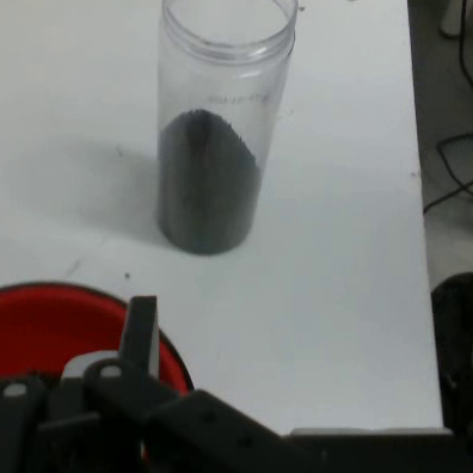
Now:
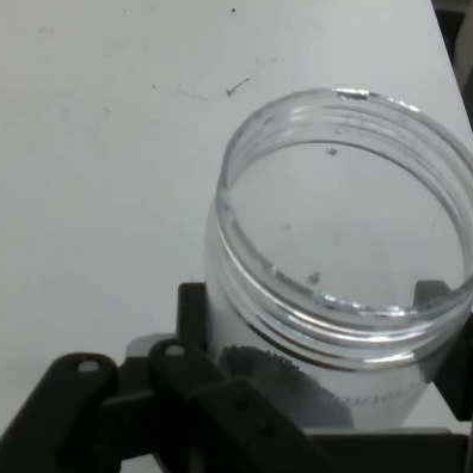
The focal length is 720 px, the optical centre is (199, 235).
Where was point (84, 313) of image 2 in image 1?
[115, 109]
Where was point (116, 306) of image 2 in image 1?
[136, 107]
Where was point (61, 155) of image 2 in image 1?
[105, 8]
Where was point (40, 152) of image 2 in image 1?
[91, 5]
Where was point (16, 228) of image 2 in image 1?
[73, 55]
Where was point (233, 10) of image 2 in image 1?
out of view
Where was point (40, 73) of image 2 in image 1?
out of view
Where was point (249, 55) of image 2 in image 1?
out of view
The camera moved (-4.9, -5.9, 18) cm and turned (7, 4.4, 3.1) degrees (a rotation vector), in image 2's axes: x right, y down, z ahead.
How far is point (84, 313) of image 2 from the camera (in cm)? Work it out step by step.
Same point in image 1: (115, 109)
Lens distortion: small
Without the rotation = (115, 109) rotated by (-7, -4.4, -3.1) degrees = (55, 203)
Shift in y = 203 - 313 = -110 px
Pixels from centre = 203 - 235 = -32 px
Depth = (focal length * move down - pixels from centre * move ahead) / shift = (720 * (-5.9) - (-32) * 18) / (-110) = (-4248 - (-576)) / (-110) = -3672 / (-110) = 33.4 cm
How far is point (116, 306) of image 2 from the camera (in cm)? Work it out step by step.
Same point in image 1: (136, 107)
Lens distortion: small
Without the rotation = (136, 107) rotated by (-7, -4.4, -3.1) degrees = (77, 200)
Shift in y = 200 - 306 = -106 px
Pixels from centre = 200 - 235 = -35 px
Depth = (focal length * move down - pixels from centre * move ahead) / shift = (720 * (-5.9) - (-35) * 18) / (-106) = (-4248 - (-630)) / (-106) = -3618 / (-106) = 34.1 cm
